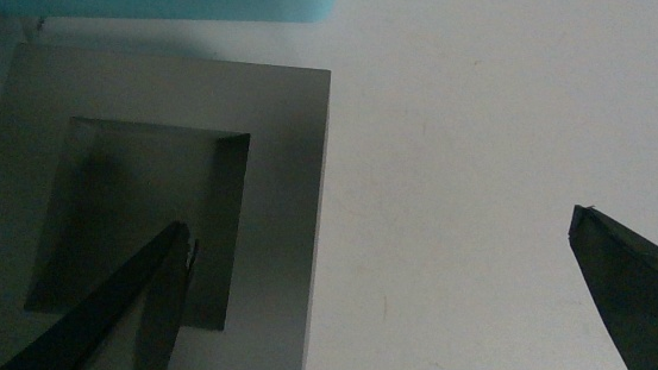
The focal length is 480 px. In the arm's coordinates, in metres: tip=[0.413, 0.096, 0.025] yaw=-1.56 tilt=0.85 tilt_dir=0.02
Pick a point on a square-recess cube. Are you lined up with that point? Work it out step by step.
Square-recess cube: at (281, 186)
Where the gripper would land if it went straight down: (341, 254)
Gap right in the picture ≈ -0.020 m
Gap up in the picture ≈ 0.014 m
Picture right, in the arm's axes = (cos(yaw), sin(yaw)) = (cos(-1.56), sin(-1.56)) = (0.011, -1.000)
Picture up, in the arm's axes = (-sin(yaw), cos(yaw)) = (1.000, 0.011)
Move = gap right × picture right + gap up × picture up = -0.020 × (0.011, -1.000) + 0.014 × (1.000, 0.011) = (0.014, 0.020) m
Goal = tip + move = (0.413, 0.096) + (0.014, 0.020) = (0.427, 0.116) m
Distance to move = √(0.014² + 0.020²) = 0.024 m
Lined up (within 0.02 m)? 0.024 ≥ 0.02, so no
